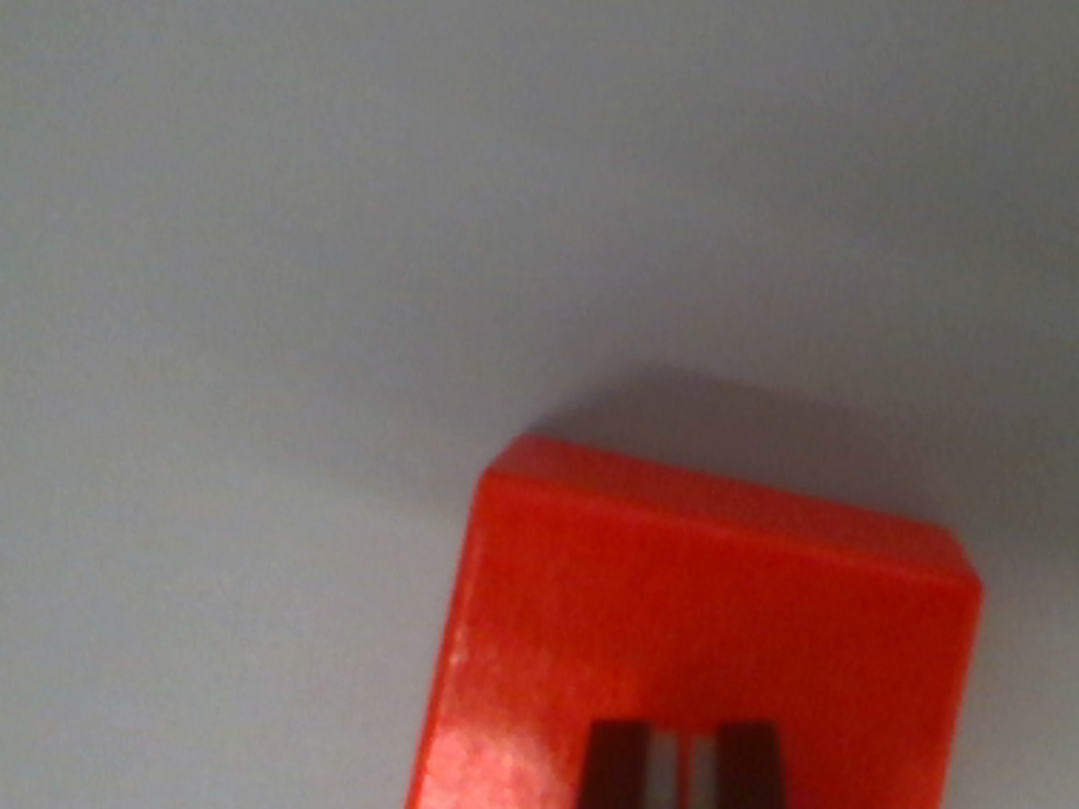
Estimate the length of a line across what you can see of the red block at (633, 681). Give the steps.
True size ≈ 4.4 cm
Endpoints: (446, 640), (949, 750)
Size in the image = sqrt((949 - 446)^2 + (750 - 640)^2) = 515 px
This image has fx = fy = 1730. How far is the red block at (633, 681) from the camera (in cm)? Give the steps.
Distance = focal length * true size / size in the image = 1730 * 4.4 / 515 = 14.8 cm
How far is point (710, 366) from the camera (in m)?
0.167
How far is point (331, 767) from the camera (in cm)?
17.0
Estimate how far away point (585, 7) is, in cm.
16.7
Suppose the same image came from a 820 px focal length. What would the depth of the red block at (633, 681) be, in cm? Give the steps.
Distance = focal length * true size / size in the image = 820 * 4.4 / 515 = 7.0 cm
